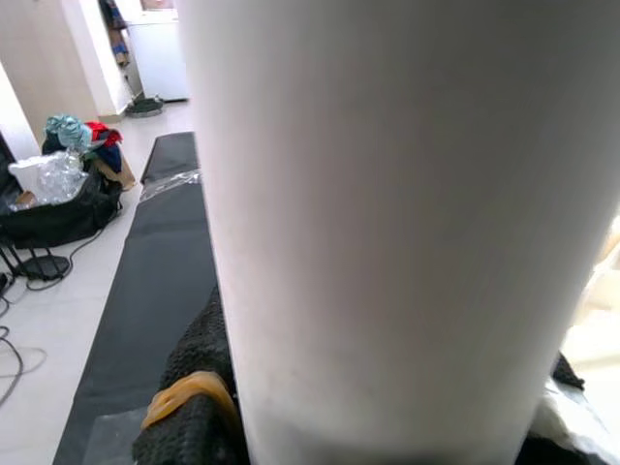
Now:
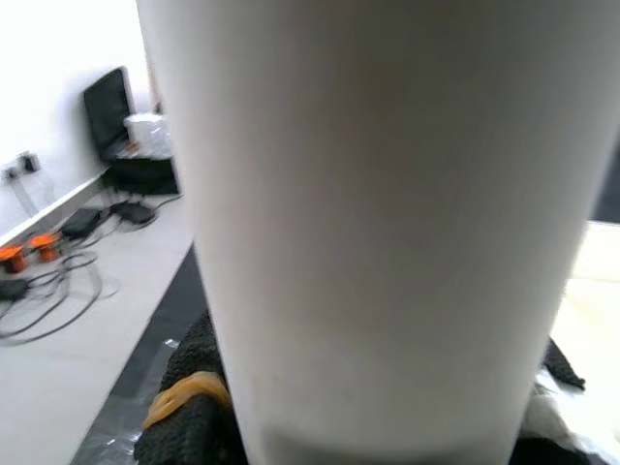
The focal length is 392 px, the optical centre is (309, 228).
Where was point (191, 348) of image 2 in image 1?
on the gripper
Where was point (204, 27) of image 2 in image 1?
out of view
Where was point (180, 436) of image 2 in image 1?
on the gripper
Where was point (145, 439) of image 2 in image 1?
on the gripper
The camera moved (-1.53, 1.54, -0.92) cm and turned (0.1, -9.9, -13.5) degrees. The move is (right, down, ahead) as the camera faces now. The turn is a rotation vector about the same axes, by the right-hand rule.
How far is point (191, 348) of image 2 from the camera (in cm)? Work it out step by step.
Match in image 1: it moves with the camera, so can't triangulate
Depth ≈ 7.3 cm
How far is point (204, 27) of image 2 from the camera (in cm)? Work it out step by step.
Match in image 1: out of view, so can't triangulate
Depth ≈ 4.7 cm
